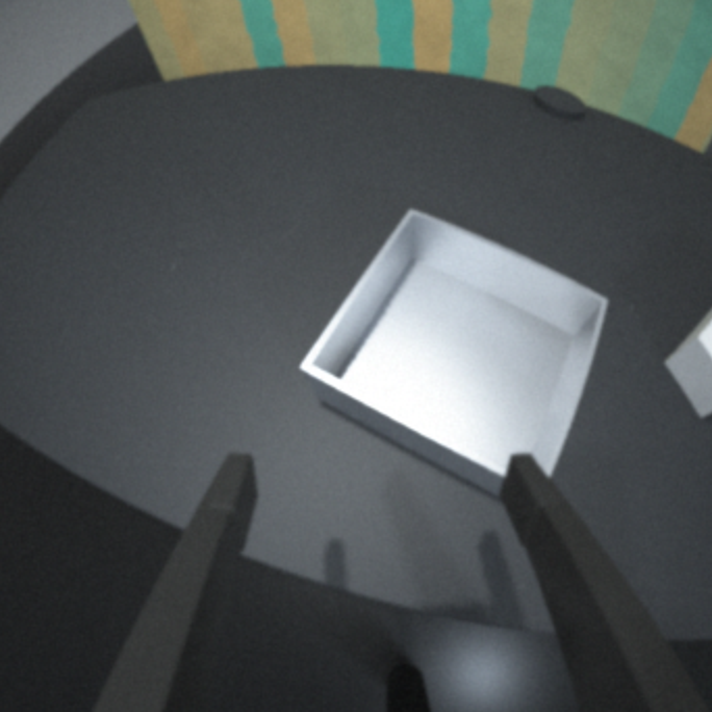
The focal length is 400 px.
depth to point (5, 527) ... 918 mm.
point (377, 592)-the tray seen at (461, 350) closer to camera ... Point (377, 592).
sensor-to-cap seen at (558, 103) distance ... 328 mm.
